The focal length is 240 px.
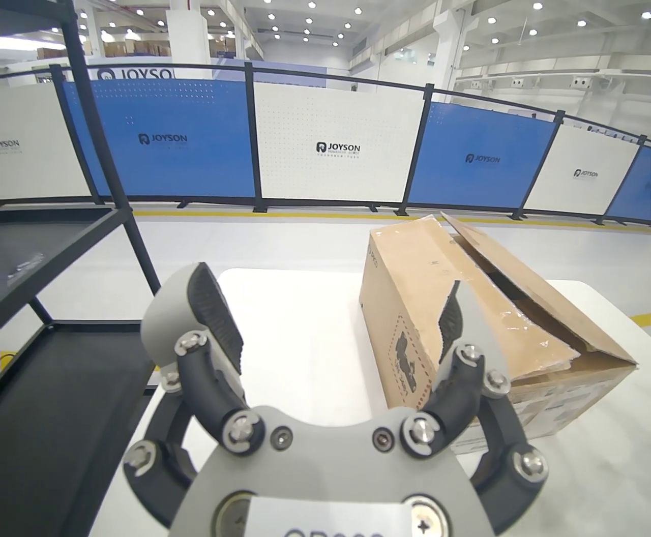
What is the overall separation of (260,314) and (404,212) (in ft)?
7.860

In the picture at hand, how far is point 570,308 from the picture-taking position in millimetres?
280

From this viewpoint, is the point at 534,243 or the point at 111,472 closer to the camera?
the point at 111,472

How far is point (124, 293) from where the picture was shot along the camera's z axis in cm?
134.4

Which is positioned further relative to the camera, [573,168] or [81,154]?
[573,168]

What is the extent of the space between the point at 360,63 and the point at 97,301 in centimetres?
669.5

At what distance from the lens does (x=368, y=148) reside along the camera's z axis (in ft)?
7.280

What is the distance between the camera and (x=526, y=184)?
253.1cm

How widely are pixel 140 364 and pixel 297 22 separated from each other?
7274 millimetres

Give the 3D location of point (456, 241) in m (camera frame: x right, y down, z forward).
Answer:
(0.198, -0.043, 0.386)

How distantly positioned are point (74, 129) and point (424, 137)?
2.964 metres

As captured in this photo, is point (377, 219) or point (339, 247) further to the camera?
point (377, 219)

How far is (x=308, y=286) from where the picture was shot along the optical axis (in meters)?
0.556

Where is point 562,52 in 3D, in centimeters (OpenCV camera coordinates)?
(420.4, -398.1, 383.0)

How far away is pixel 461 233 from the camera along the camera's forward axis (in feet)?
1.254

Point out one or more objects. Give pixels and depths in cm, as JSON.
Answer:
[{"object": "box", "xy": [421, 305], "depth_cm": 27.9}]

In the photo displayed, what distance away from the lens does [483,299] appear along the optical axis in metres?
0.276

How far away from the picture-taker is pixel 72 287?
134.1cm
